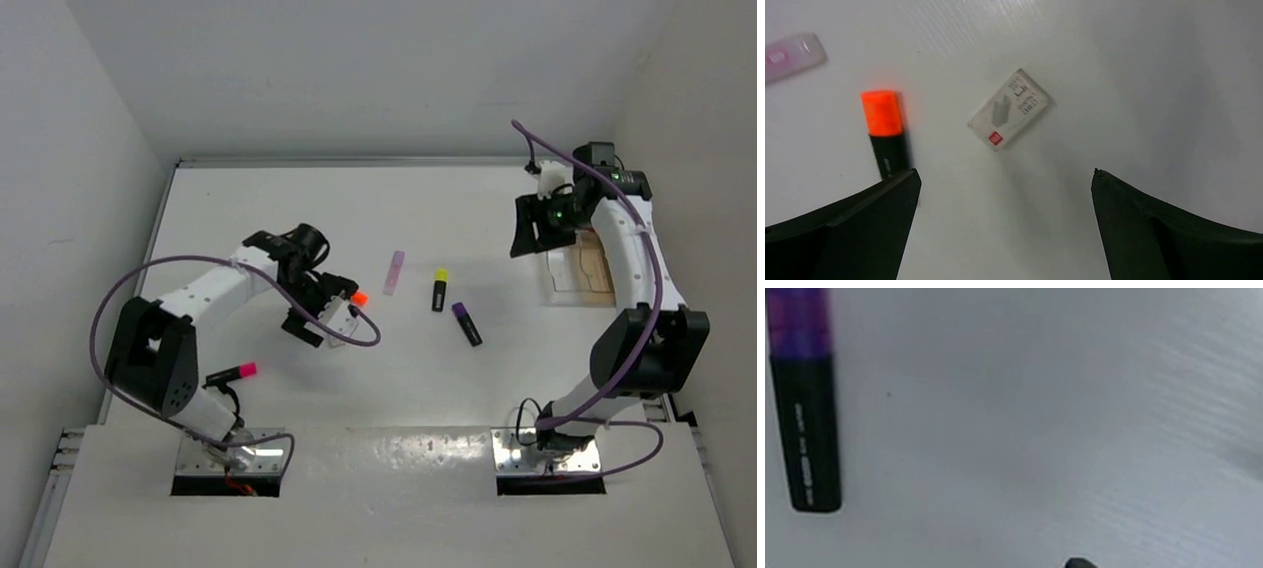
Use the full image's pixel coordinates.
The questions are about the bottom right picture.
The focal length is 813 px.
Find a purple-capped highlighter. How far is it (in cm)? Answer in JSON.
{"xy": [805, 395], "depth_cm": 34.5}
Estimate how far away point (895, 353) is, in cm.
34.3
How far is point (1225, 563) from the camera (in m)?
0.339
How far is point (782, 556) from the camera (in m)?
0.394
